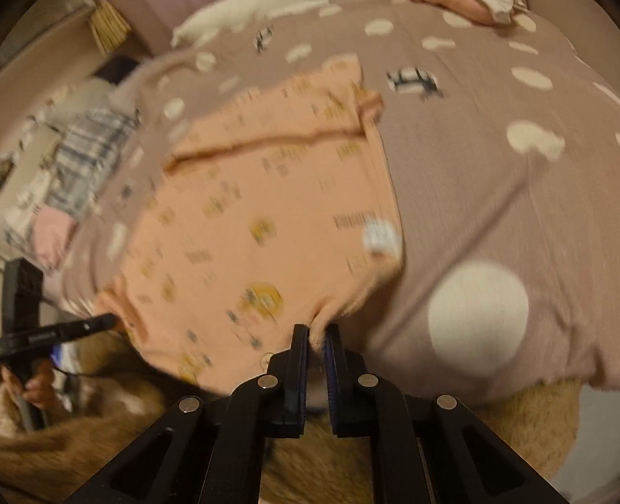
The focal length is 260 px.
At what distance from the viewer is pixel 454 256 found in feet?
0.475

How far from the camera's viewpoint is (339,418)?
0.066 meters

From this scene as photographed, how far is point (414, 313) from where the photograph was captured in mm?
144

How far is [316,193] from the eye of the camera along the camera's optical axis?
218 millimetres

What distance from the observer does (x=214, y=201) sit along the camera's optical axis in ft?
0.893

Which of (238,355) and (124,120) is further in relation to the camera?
(124,120)

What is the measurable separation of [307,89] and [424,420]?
1.335ft

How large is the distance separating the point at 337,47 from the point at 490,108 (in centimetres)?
38.6

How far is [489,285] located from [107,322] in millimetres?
345

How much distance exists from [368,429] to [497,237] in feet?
0.477

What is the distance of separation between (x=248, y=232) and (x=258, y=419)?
17.9cm

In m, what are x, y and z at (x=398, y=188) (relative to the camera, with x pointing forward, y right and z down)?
(0.189, 0.069, -0.051)

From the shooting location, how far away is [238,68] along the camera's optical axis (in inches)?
22.42

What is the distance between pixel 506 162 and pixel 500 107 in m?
0.103

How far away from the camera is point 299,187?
22.9 cm

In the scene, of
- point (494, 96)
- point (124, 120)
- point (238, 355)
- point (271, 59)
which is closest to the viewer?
point (238, 355)

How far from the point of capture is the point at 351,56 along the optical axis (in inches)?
14.74

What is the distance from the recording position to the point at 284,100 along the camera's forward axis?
13.56 inches

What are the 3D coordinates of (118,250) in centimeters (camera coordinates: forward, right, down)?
(33.7, -31.4, -0.7)

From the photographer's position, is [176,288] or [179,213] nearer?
[176,288]

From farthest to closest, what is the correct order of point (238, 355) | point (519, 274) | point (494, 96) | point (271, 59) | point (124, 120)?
point (124, 120) → point (271, 59) → point (494, 96) → point (238, 355) → point (519, 274)

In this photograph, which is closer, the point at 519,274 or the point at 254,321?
the point at 519,274

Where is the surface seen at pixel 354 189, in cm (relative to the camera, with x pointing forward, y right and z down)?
(20.4, 3.6, -5.2)
